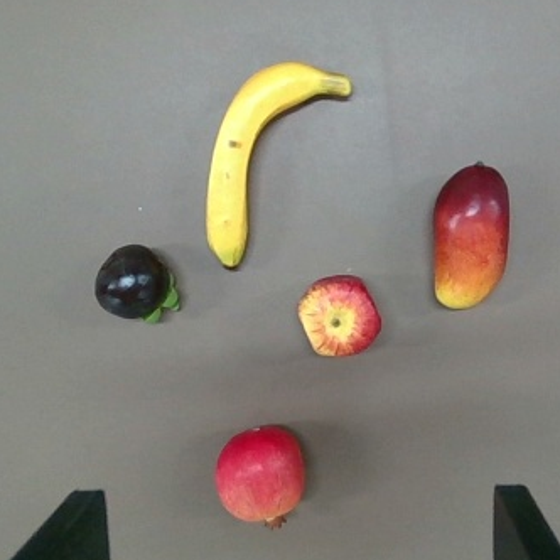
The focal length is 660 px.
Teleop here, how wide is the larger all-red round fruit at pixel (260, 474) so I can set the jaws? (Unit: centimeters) 7
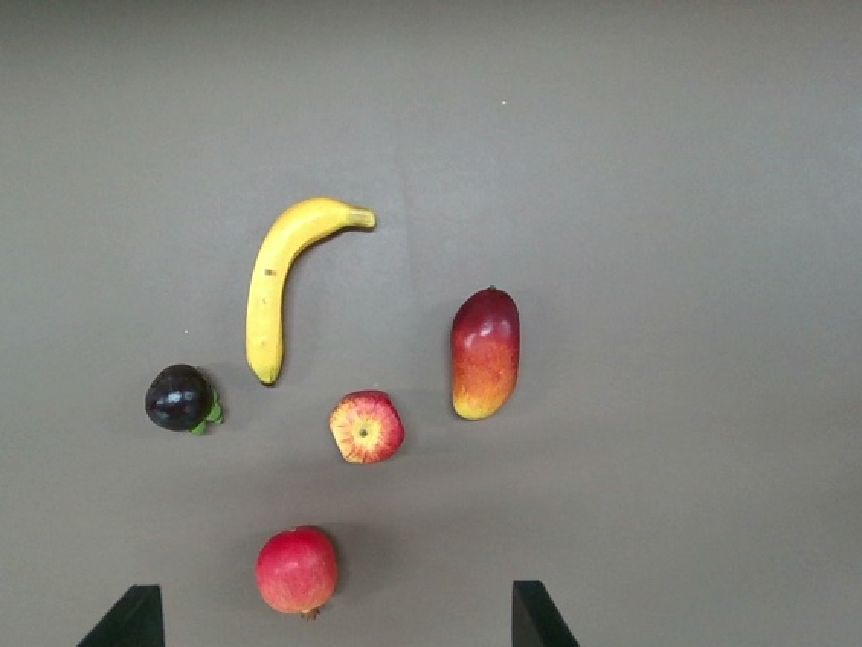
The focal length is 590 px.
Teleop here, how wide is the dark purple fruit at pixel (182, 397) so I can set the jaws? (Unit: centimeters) 6
